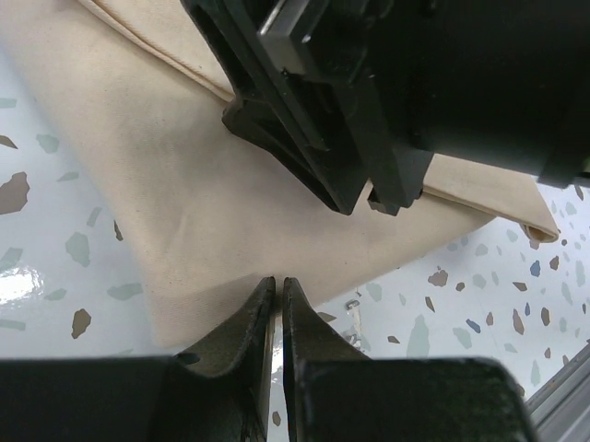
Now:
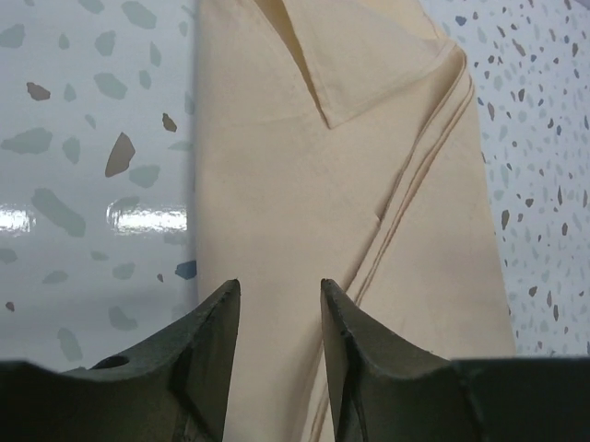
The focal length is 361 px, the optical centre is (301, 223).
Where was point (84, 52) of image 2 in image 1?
out of view
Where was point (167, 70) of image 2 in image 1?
out of view
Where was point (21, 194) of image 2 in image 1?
out of view
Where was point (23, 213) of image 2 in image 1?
out of view
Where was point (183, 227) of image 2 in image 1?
out of view
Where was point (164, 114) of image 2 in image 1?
out of view
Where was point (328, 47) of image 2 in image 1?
out of view
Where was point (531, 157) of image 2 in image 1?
out of view
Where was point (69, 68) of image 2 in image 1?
out of view
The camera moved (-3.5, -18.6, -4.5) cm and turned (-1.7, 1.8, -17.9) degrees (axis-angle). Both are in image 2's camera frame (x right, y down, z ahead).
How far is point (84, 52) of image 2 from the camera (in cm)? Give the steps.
In image 1: out of view, so can't triangulate
Depth by eye ≈ 20.2 cm
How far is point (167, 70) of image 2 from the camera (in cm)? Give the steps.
In image 1: out of view, so can't triangulate
Depth by eye ≈ 22.4 cm
